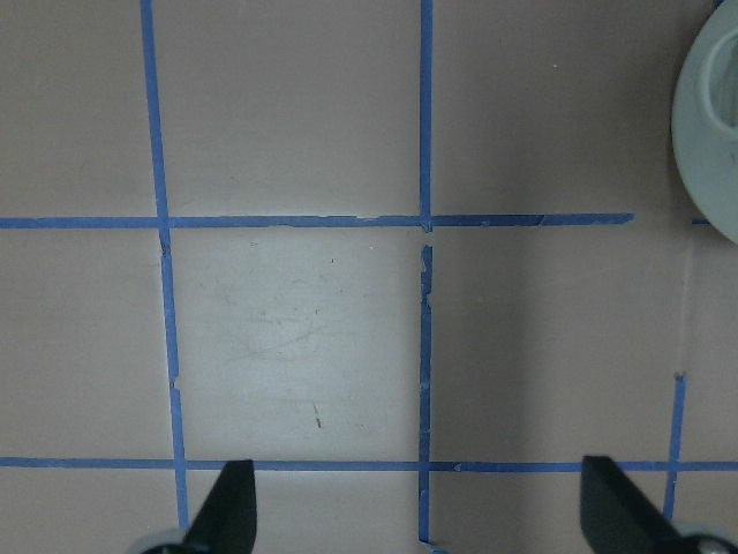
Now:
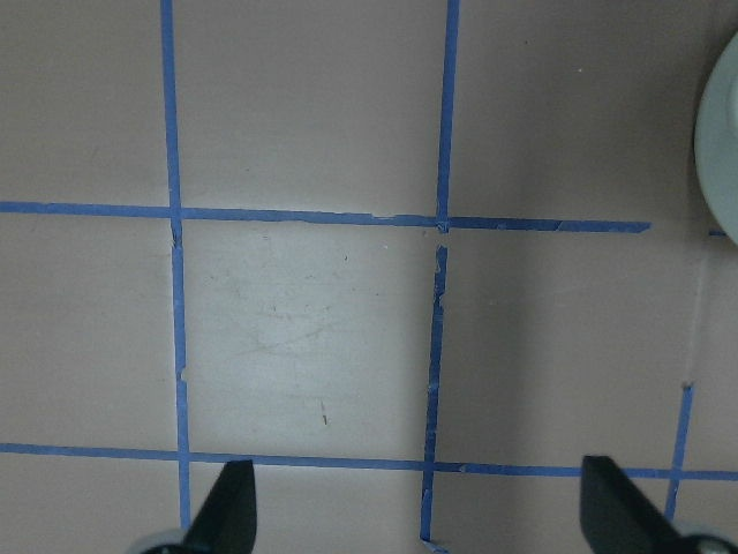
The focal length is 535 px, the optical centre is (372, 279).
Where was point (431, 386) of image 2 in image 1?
[422, 385]
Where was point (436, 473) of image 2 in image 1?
[432, 473]
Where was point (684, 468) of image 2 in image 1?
[681, 459]
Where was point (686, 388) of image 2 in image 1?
[678, 378]
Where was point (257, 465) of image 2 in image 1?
[255, 468]
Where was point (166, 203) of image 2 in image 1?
[154, 213]
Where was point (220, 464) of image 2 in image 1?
[217, 469]
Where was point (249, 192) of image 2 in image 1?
[235, 199]
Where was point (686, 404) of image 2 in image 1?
[679, 395]
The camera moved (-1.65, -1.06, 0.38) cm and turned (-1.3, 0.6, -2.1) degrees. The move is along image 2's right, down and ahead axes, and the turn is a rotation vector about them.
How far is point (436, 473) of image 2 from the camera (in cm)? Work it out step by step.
Match in image 1: (432, 473)
Lens distortion: small
Corrected for the turn = (432, 473) rotated by (1.3, -0.6, 2.1) degrees = (419, 461)
Shift in x = 419 - 436 = -17 px
Pixels from centre = 419 - 372 = 47 px
Depth = (focal length * move right - pixels from centre * move ahead) / shift = (535 * (-1.65) - 47 * 0.38) / (-17) = (-882.75 - 17.86) / (-17) = -900.61 / (-17) = 53.0 cm
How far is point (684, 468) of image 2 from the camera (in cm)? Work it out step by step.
Match in image 1: (681, 459)
Lens distortion: small
Corrected for the turn = (681, 459) rotated by (1.3, -0.6, 2.1) degrees = (665, 455)
Shift in x = 665 - 684 = -19 px
Pixels from centre = 665 - 372 = 293 px
Depth = (focal length * move right - pixels from centre * move ahead) / shift = (535 * (-1.65) - 293 * 0.38) / (-19) = (-882.75 - 111.34) / (-19) = -994.09 / (-19) = 52.3 cm
